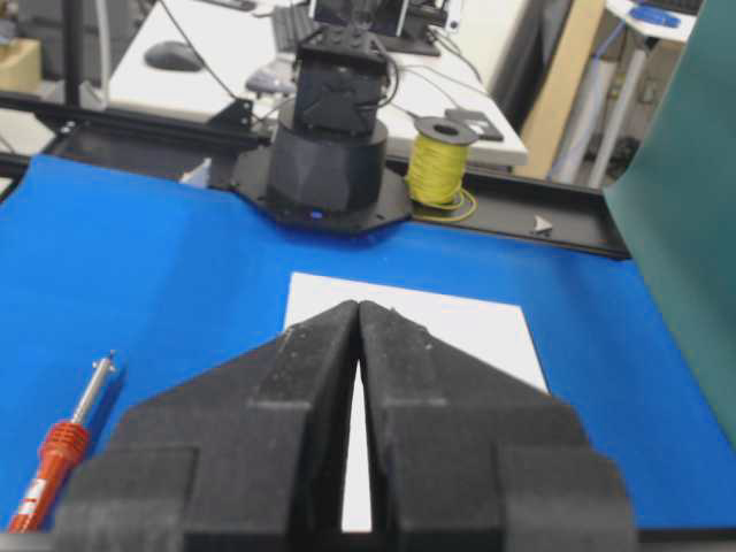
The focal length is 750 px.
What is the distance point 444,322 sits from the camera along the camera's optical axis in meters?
0.675

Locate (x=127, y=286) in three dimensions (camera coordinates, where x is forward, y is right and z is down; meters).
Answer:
(0.633, -0.200, 0.000)

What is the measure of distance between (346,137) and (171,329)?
10.41 inches

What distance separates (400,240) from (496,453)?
0.723 meters

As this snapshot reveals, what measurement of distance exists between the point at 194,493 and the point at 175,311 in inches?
22.20

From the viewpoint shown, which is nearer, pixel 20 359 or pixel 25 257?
pixel 20 359

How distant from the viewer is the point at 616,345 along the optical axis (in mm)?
697

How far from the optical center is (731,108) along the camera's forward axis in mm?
642

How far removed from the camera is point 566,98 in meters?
2.462

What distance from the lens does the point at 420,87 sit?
1320 mm

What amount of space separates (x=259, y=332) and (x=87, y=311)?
13.6cm

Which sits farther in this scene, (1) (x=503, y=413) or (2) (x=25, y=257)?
(2) (x=25, y=257)

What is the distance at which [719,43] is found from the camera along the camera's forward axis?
66.9 centimetres

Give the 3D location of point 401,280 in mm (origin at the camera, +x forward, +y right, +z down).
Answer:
(727, 38, -6)

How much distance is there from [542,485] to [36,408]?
1.615 ft

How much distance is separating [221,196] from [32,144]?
335 millimetres

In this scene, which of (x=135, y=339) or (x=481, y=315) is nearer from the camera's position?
(x=135, y=339)

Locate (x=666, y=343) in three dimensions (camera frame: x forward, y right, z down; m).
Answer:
(0.719, 0.292, 0.054)

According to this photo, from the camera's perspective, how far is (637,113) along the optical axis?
289.0 cm

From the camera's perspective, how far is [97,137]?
0.892 m

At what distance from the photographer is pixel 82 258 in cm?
65.7

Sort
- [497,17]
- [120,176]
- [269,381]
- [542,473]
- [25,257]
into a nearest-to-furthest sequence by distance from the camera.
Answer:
1. [542,473]
2. [269,381]
3. [25,257]
4. [120,176]
5. [497,17]

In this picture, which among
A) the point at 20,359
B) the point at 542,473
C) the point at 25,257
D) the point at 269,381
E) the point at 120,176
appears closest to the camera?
the point at 542,473
